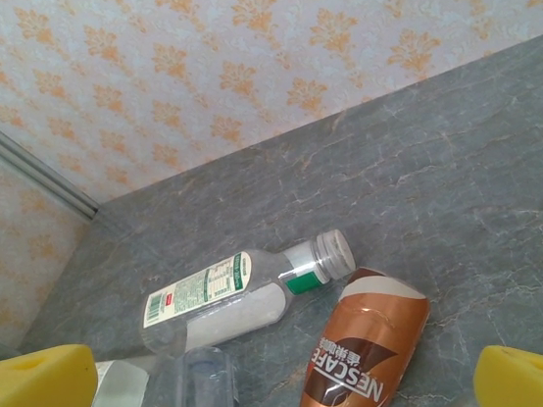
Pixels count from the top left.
Question: So that the arms' paths don't cross, which object should the right-hand arm in the image handle, the white-green bottle at (244,291) or the orange-brown bottle at (364,350)? Return JSON.
Answer: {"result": "the orange-brown bottle"}

Question: If the white-green bottle at (244,291) were turned to face away from the orange-brown bottle at (364,350), which way would it face in the image, left or right? Return JSON.
Answer: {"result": "left"}

